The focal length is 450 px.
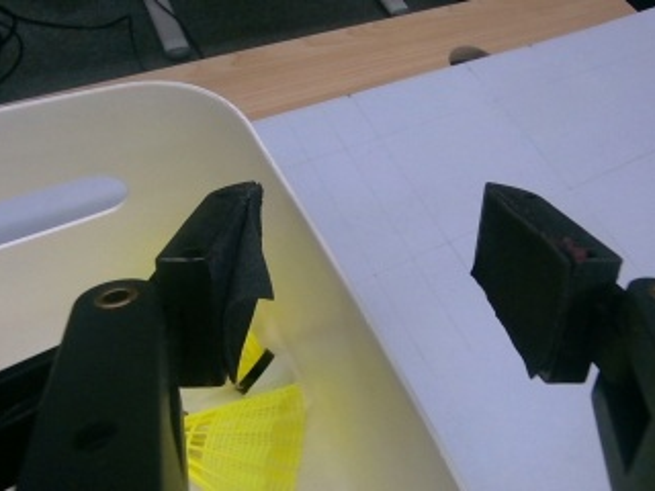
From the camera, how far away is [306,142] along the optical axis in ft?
1.121

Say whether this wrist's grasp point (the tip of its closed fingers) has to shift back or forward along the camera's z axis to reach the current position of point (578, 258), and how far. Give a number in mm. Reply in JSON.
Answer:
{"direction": "back", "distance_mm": 31}

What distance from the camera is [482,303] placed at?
291mm

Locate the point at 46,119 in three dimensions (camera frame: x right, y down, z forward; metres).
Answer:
(-0.093, -0.042, 0.151)

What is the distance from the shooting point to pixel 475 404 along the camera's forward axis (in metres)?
0.261

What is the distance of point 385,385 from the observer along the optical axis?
12.9 cm

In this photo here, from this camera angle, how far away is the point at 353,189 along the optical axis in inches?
12.81

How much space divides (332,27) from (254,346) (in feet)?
4.553

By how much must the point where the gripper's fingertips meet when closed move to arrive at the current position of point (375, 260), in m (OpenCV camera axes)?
(0.023, 0.015, 0.192)

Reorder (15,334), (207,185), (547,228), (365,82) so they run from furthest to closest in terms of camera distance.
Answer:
1. (365,82)
2. (15,334)
3. (207,185)
4. (547,228)

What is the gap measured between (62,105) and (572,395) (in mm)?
301

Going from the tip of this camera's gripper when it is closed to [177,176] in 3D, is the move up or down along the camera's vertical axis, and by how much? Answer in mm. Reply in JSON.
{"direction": "up", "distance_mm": 25}

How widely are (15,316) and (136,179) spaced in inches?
3.86

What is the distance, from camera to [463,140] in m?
0.358

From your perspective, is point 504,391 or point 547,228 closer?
point 547,228

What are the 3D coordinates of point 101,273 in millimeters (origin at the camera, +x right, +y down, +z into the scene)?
(-111, 14, 223)

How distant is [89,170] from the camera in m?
0.175

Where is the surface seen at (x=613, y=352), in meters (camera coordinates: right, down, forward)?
(0.050, 0.019, 0.075)

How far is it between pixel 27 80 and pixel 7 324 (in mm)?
1247

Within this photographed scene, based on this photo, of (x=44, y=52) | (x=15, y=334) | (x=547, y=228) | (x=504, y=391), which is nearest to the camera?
(x=547, y=228)

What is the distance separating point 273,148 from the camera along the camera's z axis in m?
0.336

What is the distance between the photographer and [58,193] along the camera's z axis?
30.2cm

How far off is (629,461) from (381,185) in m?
0.276

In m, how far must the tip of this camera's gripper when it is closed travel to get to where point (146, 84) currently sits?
0.100

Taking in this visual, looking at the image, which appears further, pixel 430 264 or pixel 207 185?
pixel 430 264

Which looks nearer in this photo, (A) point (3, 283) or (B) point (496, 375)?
(A) point (3, 283)
